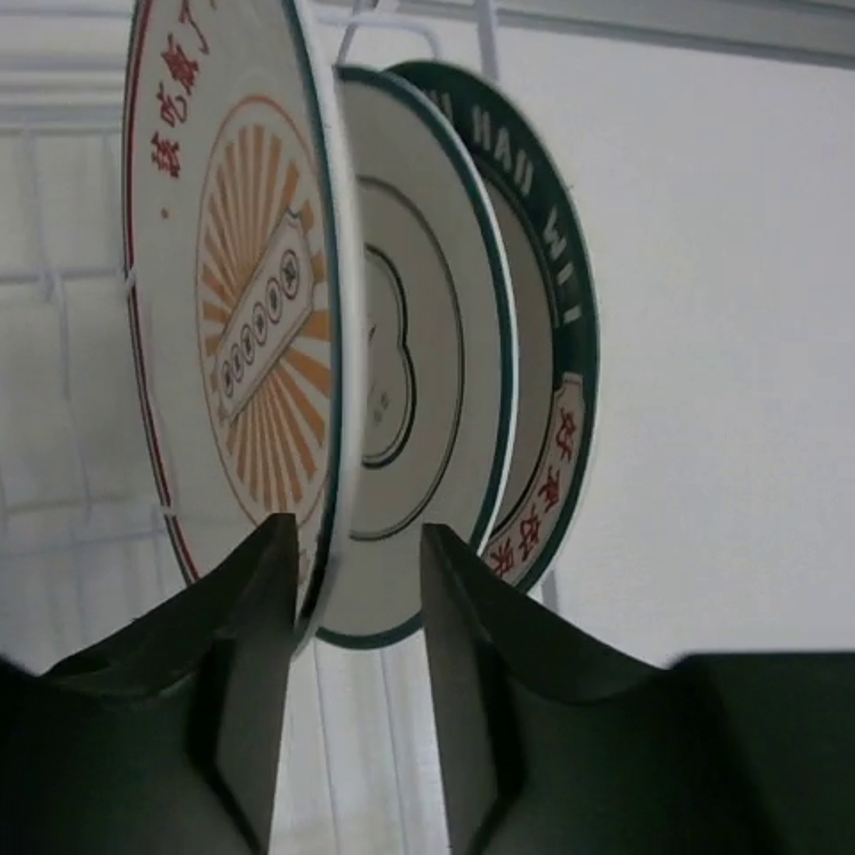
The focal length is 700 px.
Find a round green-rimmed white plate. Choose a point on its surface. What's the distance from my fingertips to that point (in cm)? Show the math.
Where the fingertips would meet: pixel (352, 538), depth ≈ 14.9 cm
Round green-rimmed white plate: pixel (442, 307), depth ≈ 18.9 cm
Ahead = object depth − fingertip depth = 18.9 − 14.9 = 4.0 cm
Right of the fingertips ≈ 2.4 cm
Down from the fingertips ≈ -5.6 cm
Total distance = √(ahead² + right² + down²) = √(4.0² + 2.4² + (-5.6)²) = 7.3 cm
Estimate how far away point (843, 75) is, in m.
0.41
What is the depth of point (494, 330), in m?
0.17
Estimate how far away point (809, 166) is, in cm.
40.2
